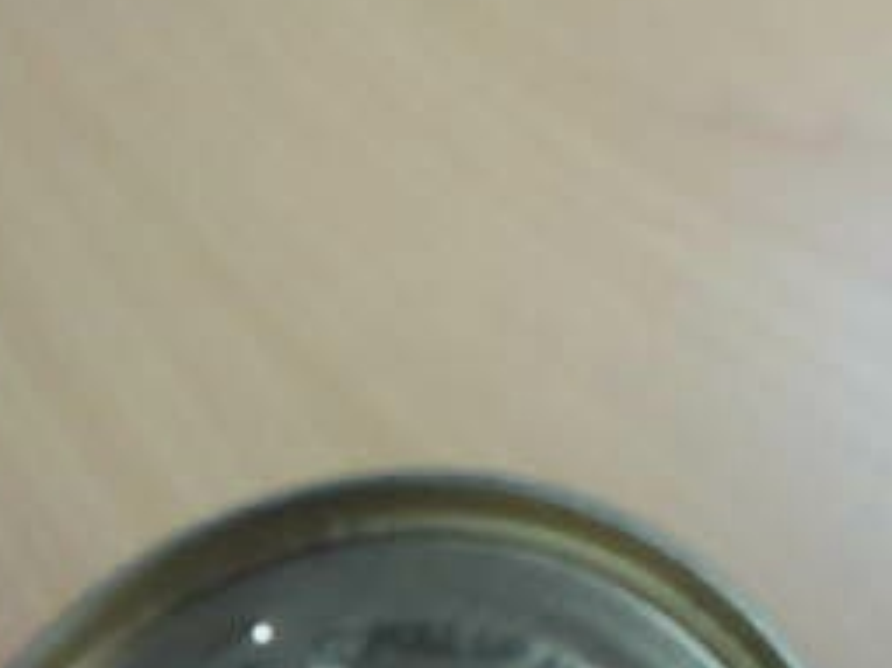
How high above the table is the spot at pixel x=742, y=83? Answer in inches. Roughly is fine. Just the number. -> 0
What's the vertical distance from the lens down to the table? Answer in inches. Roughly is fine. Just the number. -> 7
